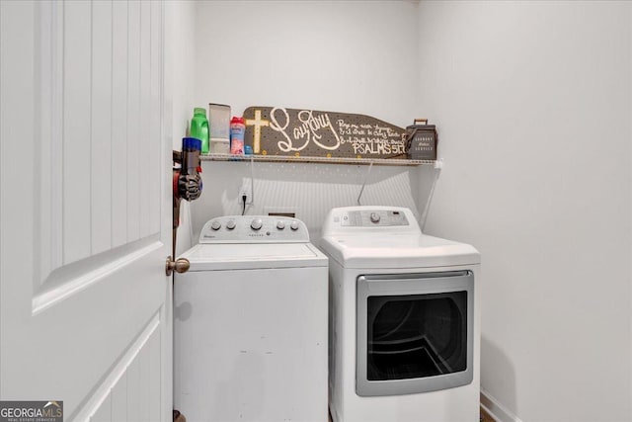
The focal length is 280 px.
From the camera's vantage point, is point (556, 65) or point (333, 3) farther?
point (333, 3)

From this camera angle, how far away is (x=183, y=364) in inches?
44.5

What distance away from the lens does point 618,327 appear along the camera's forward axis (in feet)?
3.24

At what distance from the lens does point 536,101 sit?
1294 mm

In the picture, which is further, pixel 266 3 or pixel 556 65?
pixel 266 3

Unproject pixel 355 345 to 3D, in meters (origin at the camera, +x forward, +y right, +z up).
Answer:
(1.25, 0.17, -0.60)

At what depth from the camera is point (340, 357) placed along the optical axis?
1.30 m

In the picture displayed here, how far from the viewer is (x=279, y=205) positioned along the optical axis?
6.81 feet

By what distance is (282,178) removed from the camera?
2.08 metres

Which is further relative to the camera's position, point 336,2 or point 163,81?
point 336,2

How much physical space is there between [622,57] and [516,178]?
562 mm

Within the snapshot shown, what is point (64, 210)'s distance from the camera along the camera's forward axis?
368 millimetres

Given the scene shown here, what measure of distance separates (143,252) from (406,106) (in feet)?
7.29

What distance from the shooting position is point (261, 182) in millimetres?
2051

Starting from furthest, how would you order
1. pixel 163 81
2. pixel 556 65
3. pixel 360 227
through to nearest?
pixel 360 227, pixel 556 65, pixel 163 81

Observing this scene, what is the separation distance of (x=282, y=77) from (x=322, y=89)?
0.31m

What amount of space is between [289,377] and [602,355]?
120 centimetres

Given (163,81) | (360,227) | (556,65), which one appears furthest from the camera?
(360,227)

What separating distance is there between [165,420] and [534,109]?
74.4 inches

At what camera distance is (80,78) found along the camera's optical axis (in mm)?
393

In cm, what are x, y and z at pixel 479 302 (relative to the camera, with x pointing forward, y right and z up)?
(133, 78, -44)

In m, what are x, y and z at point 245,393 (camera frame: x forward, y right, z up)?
(1.17, -0.30, -0.77)

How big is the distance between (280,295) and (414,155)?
1434 mm
